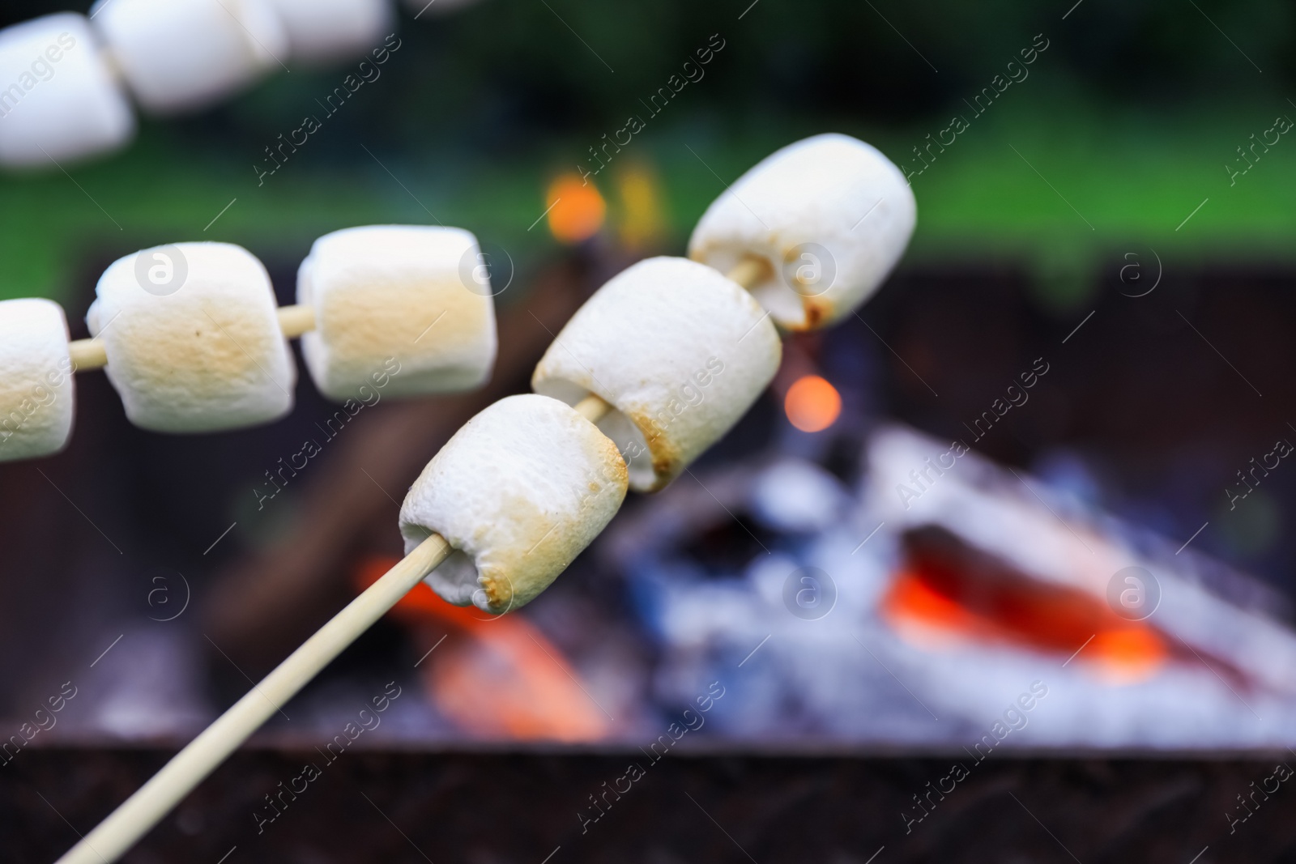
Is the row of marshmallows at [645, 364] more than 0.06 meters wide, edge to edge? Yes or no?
No.

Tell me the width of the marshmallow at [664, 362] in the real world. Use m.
0.026 meters.

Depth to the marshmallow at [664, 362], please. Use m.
0.190 meters.

